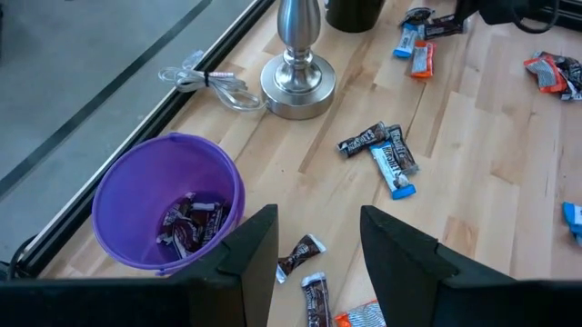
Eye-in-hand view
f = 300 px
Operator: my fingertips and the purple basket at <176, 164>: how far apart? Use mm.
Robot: It's 305 millimeters.
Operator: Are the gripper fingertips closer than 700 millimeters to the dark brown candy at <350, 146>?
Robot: yes
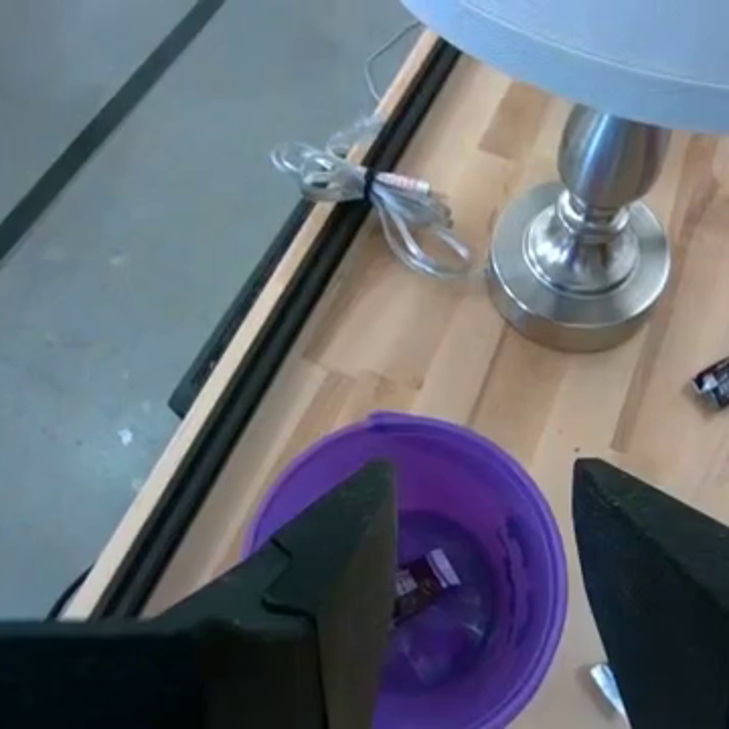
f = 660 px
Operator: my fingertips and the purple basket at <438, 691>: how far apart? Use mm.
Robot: It's 296 millimeters.
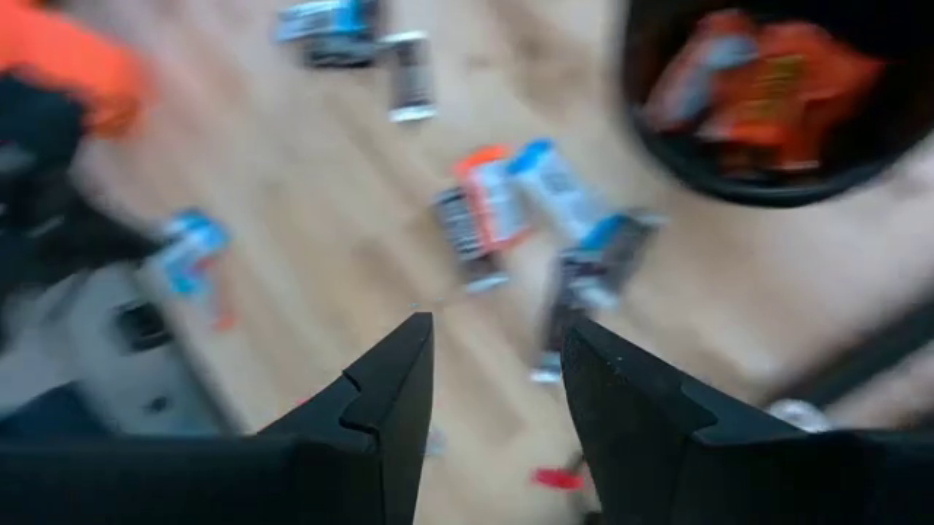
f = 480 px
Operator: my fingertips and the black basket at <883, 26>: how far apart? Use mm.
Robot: It's 300 millimeters.
